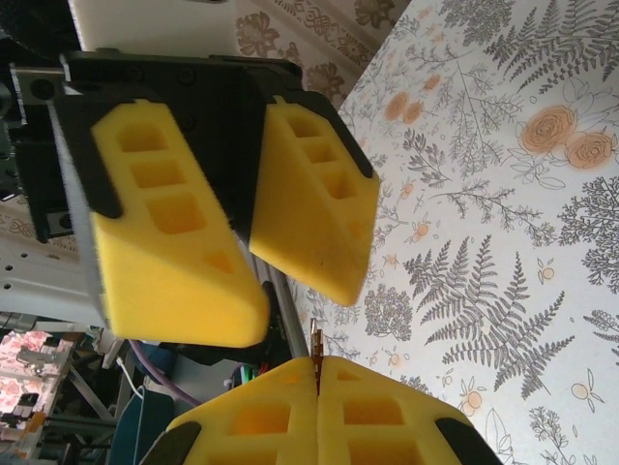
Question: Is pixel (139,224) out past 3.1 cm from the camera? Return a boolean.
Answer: true

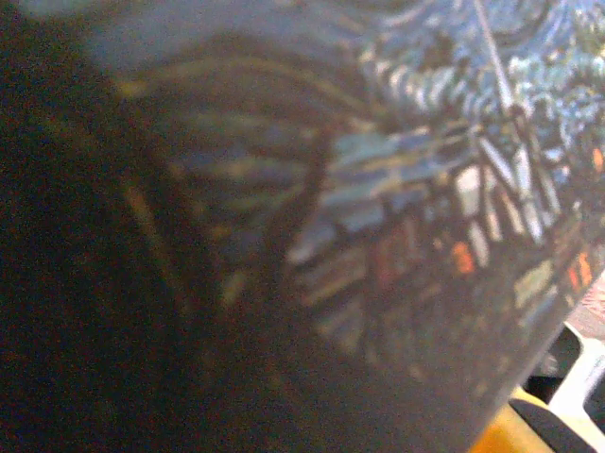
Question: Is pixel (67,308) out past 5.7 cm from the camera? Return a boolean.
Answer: false

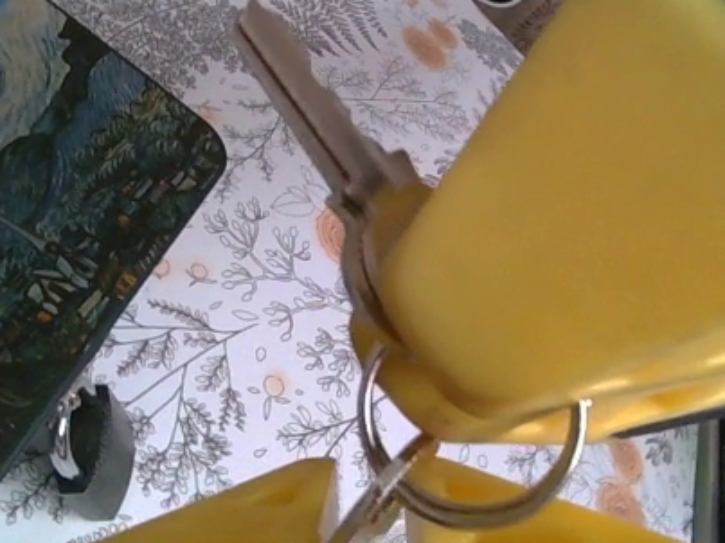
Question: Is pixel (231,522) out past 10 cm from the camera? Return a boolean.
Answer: false

